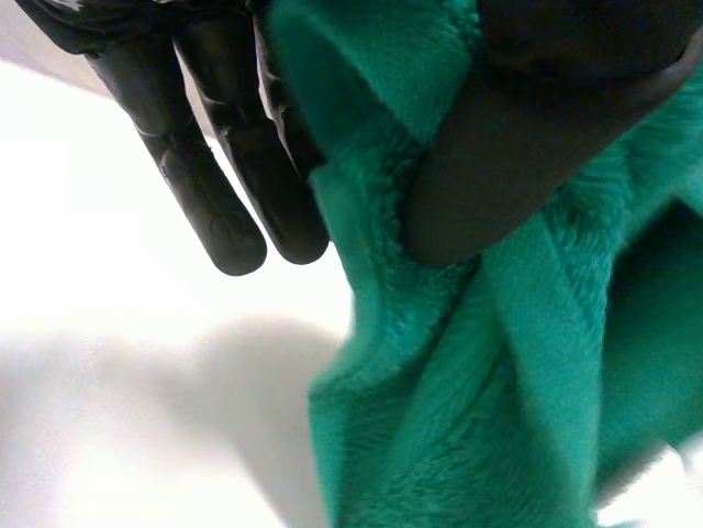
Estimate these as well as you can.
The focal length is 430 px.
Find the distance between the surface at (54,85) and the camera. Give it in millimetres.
~512 millimetres.
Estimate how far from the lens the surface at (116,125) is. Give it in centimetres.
~47.3 centimetres.
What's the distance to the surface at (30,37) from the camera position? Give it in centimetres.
~52.5 centimetres.
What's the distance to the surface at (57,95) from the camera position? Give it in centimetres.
~48.9 centimetres.
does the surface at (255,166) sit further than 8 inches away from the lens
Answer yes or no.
No.
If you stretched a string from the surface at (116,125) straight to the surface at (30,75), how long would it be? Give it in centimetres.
~13.5 centimetres.
